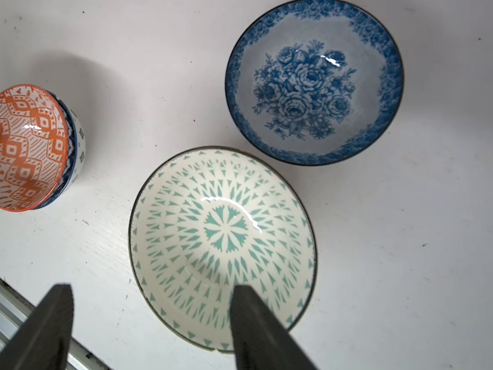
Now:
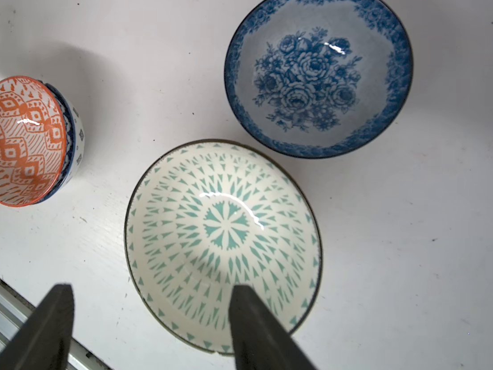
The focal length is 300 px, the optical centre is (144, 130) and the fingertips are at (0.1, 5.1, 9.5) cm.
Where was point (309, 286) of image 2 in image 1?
[305, 287]
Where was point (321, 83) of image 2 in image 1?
[317, 93]
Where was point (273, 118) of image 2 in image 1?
[271, 126]
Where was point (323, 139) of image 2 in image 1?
[319, 147]
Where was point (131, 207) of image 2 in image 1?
[136, 210]
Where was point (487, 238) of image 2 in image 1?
[475, 244]
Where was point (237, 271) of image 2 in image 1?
[236, 273]
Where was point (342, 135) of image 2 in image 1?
[337, 143]
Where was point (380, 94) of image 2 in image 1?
[373, 105]
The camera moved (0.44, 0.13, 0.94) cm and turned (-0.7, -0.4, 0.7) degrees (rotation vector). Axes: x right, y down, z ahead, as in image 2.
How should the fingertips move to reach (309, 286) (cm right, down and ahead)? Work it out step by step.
Same point in image 1: (305, 287)
Lens distortion: small
Without the rotation = (305, 287) rotated by (0.7, 0.4, -0.7) degrees = (309, 281)
Shift in y = 281 - 286 = -5 px, too small to triangulate
Estimated depth ≈ 15.9 cm
Right of the camera ≈ 8.8 cm
Down from the camera ≈ 7.7 cm
From the fingertips = (right, down, depth) - fingertips = (8.8, 7.7, 15.9) - (0.1, 5.1, 9.5) = (8.7, 2.6, 6.4) cm
Between the fingers? no
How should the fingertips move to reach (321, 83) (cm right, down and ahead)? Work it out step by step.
Same point in image 1: (317, 93)
Lens distortion: small
Without the rotation = (317, 93) rotated by (0.7, 0.4, -0.7) degrees = (320, 87)
Shift in y = 87 - 83 = 4 px, too small to triangulate
Estimated depth ≈ 24.7 cm
Right of the camera ≈ 14.5 cm
Down from the camera ≈ -3.7 cm
From the fingertips = (right, down, depth) - fingertips = (14.5, -3.7, 24.7) - (0.1, 5.1, 9.5) = (14.4, -8.8, 15.2) cm
Between the fingers? no
